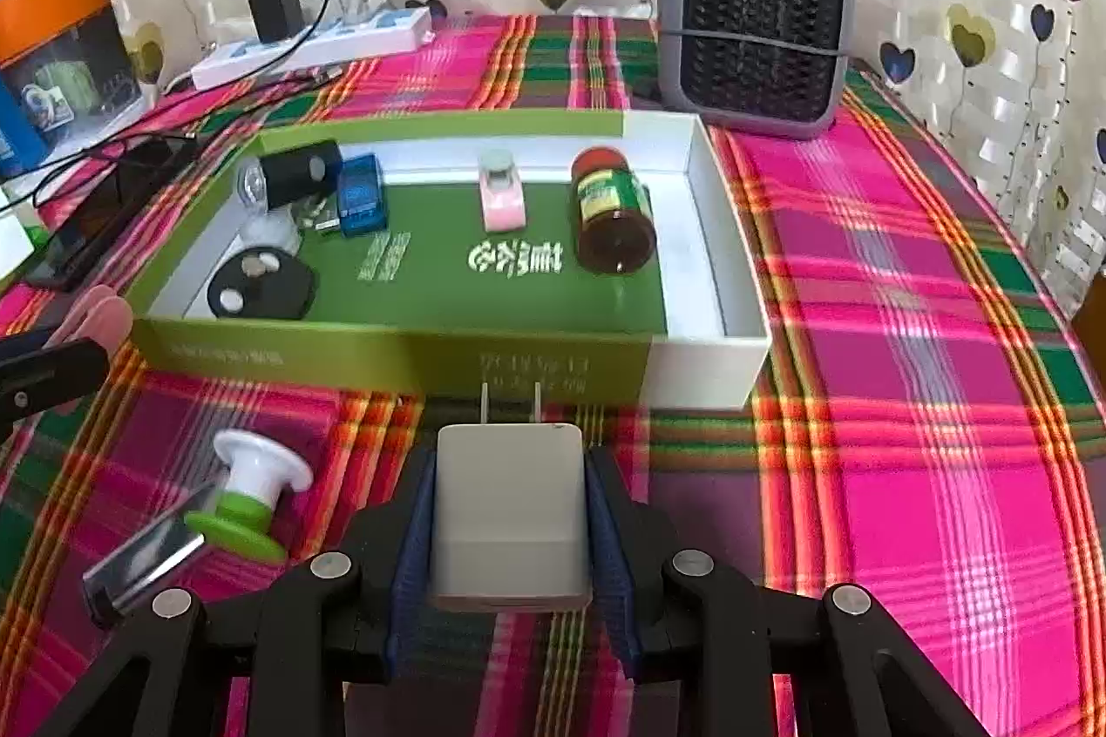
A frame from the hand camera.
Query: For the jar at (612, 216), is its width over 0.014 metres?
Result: yep
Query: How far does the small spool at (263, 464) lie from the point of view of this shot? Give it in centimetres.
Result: 14.2 centimetres
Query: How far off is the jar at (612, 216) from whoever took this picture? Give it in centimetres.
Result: 19.3 centimetres
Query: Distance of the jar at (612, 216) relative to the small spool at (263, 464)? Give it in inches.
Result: 5.7 inches
